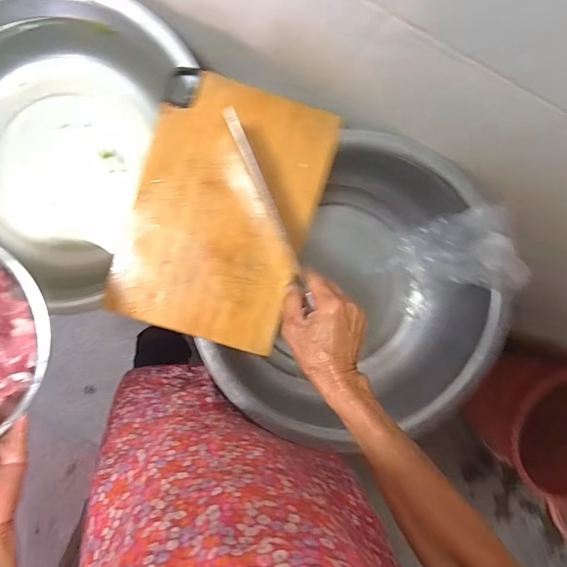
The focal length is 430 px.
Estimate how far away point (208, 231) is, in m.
0.544
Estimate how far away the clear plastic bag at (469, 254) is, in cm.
63.1
